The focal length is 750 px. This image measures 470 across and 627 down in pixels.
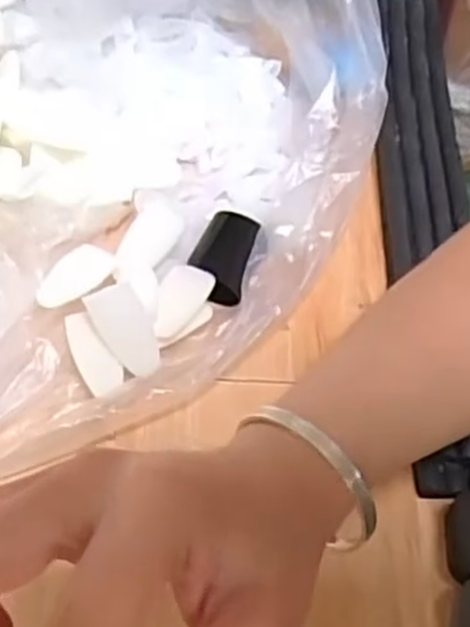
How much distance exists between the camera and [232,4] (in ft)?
1.564

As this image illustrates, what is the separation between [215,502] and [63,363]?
18.5 cm

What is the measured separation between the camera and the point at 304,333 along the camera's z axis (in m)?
0.388

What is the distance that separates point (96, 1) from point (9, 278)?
7.42 inches

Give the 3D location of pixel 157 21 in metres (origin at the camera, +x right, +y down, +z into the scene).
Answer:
(-0.048, -0.169, 0.474)

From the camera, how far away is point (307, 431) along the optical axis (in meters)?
0.242

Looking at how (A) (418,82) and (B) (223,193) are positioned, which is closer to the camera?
(B) (223,193)

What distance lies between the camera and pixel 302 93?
0.463 metres

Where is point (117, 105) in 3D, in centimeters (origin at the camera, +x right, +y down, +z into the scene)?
(-6.9, -11.6, 44.8)

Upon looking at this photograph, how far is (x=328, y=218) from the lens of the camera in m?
0.388

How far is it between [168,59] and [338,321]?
19.3 cm

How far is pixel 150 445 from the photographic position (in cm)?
35.2

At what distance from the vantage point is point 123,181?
1.340ft

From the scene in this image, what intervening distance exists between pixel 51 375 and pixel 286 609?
0.194m

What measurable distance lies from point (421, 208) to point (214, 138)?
12.0 centimetres

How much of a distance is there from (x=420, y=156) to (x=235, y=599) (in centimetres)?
32.9

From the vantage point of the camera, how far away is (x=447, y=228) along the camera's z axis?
42.6 cm

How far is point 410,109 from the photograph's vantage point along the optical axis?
47.6 centimetres

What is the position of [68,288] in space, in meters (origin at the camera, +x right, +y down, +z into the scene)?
(-0.086, -0.012, 0.384)
